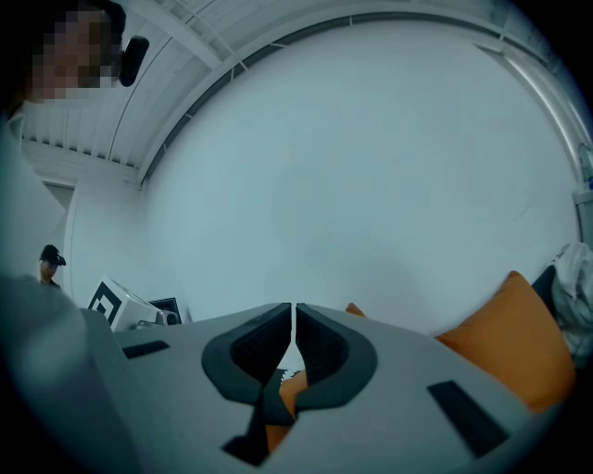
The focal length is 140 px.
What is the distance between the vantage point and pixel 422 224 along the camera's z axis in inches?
12.17

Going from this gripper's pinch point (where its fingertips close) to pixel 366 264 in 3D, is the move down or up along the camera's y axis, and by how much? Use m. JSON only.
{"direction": "down", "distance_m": 0.030}

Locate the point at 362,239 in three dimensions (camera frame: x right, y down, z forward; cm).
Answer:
(18.8, 1.3, 37.5)

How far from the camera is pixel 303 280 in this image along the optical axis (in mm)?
434

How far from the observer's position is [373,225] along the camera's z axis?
365 millimetres

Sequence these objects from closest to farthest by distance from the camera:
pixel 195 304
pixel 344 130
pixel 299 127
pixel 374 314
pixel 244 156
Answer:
pixel 374 314 → pixel 344 130 → pixel 299 127 → pixel 244 156 → pixel 195 304

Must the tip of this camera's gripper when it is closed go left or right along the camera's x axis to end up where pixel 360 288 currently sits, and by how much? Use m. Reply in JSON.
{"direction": "right", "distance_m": 0.191}

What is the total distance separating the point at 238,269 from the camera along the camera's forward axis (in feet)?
1.778

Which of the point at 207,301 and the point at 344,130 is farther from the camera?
the point at 207,301

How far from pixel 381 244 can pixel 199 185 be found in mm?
946

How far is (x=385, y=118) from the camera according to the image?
1.159 ft

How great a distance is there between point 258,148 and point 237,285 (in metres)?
0.601

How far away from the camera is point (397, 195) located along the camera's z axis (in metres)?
0.342

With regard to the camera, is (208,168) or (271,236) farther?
(208,168)

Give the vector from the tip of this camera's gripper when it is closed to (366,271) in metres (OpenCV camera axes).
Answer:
(0.204, 0.051, 0.257)

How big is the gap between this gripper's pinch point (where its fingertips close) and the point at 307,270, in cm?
33.3

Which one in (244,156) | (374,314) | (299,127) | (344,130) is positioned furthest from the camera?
(244,156)

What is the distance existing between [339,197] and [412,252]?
0.862 ft

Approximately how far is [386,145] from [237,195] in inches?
23.48

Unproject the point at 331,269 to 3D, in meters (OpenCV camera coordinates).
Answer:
(0.103, 0.105, 0.403)

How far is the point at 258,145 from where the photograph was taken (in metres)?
0.556

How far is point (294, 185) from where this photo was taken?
0.471 meters

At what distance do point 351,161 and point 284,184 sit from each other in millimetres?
239

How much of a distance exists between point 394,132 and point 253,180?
0.550 meters

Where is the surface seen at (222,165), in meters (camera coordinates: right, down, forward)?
(-0.387, -0.366, 0.642)

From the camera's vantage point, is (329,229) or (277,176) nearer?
(329,229)

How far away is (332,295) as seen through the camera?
396mm
